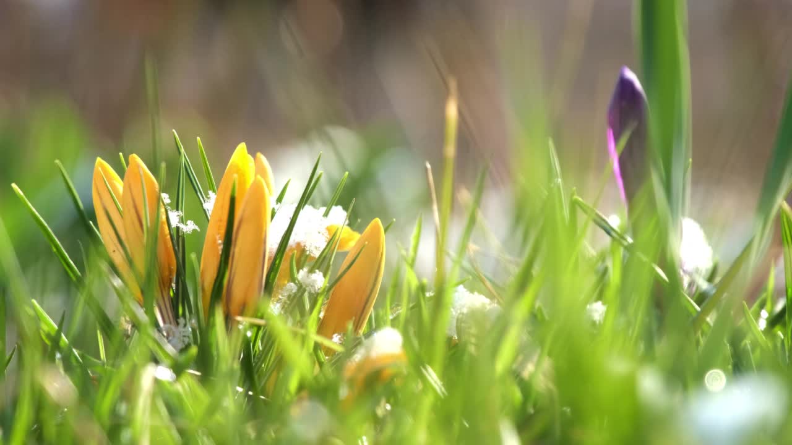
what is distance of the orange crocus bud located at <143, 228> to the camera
224 mm
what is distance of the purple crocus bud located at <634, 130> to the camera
253 mm
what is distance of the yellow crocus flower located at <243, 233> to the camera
220 mm
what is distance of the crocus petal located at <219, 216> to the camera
228 mm
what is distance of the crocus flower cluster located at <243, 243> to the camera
220 mm
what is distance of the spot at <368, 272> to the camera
234 mm
